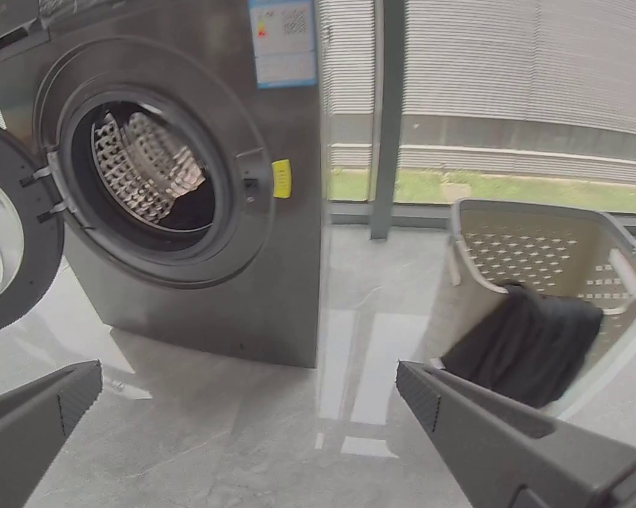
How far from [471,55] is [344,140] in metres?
0.475

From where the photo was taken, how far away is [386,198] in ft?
3.274

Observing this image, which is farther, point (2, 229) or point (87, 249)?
point (87, 249)

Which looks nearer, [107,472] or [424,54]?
[107,472]

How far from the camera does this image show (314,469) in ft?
1.831

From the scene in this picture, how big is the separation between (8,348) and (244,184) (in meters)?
0.915

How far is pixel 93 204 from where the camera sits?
0.492 meters

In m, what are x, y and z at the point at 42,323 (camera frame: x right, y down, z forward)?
(-0.824, 0.250, 0.735)

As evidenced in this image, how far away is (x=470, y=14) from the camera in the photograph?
0.723 metres

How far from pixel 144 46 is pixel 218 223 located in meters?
0.281

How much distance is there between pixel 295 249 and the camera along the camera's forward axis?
1.595ft

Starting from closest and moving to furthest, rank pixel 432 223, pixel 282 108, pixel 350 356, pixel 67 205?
pixel 282 108 < pixel 67 205 < pixel 350 356 < pixel 432 223

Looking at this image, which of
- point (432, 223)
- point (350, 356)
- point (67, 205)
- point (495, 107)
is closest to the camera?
point (67, 205)

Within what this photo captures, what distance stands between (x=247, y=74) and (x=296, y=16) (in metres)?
0.087

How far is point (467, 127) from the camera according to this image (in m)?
0.959

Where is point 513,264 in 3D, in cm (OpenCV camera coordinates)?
(44.6, 3.4, 69.1)

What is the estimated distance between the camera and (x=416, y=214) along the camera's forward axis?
112.9cm

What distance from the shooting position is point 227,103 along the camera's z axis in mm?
348

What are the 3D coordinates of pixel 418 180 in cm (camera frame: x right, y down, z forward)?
(35.7, -24.9, 109.5)

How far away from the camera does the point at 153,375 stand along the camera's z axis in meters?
0.677

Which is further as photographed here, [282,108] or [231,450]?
[231,450]

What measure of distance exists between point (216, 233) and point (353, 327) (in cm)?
47.3

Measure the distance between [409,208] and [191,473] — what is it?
1.026 meters
